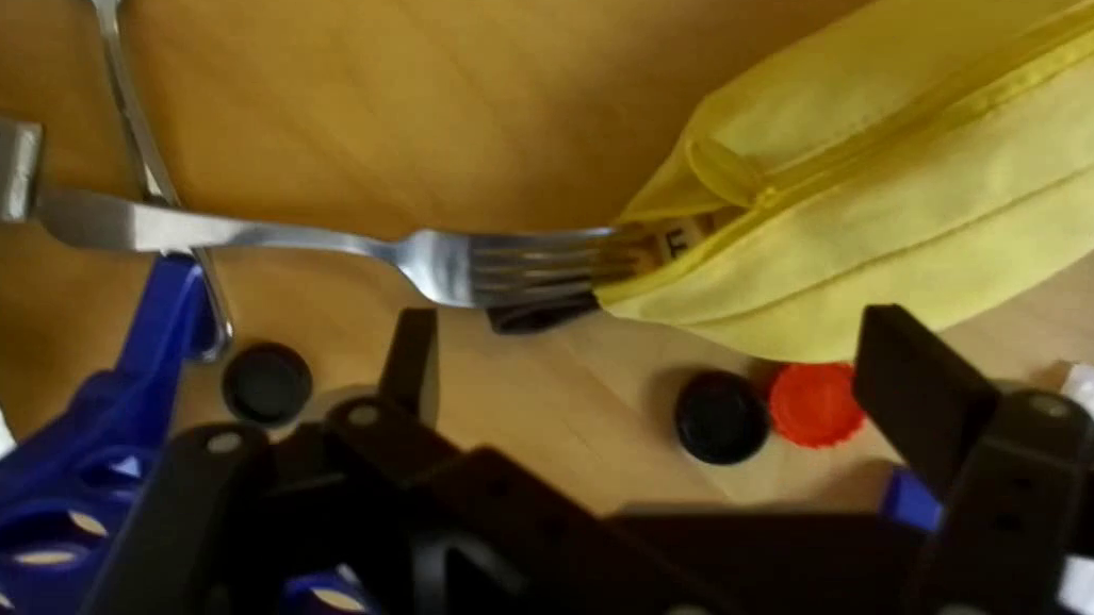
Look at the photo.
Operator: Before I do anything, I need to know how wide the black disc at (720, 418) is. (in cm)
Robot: roughly 3.1 cm
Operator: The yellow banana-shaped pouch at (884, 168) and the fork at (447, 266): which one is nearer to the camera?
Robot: the yellow banana-shaped pouch
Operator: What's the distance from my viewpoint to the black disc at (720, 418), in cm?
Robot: roughly 26.1 cm
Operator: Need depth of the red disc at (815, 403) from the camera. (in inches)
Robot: roughly 10.1 in
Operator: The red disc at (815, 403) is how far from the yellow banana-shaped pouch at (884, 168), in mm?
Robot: roughly 87 mm
